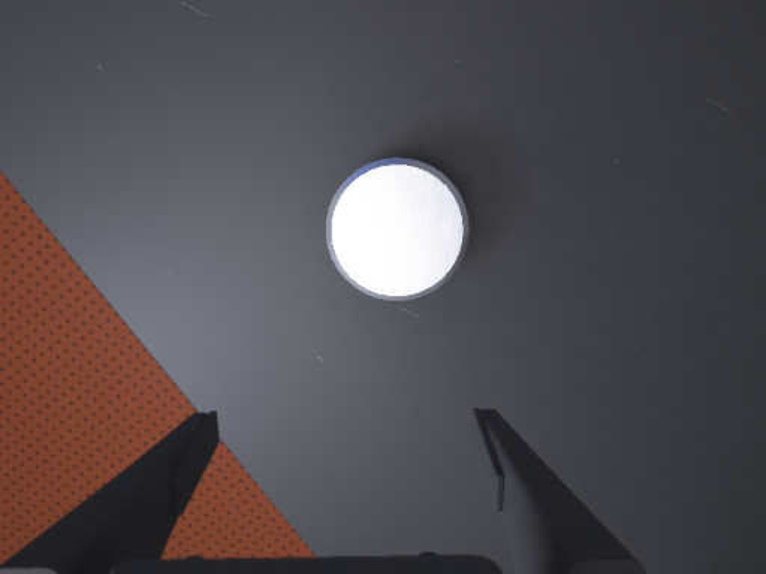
The can sits on which side of the fingers, left or right? Answer: Right.
The spot at (534, 76): left or right of the hand? Answer: Right.
Tell me the sideways offset of the spot at (636, 363) relative to the end effector. Answer in m. Answer: Right by 0.185 metres.
Is the spot at (539, 341) at a distance of less than 0.42 metres from the tips of the gripper fingers? Answer: Yes.
How far into the scene is the can, counting from the camera, in m? Answer: 0.321 metres.
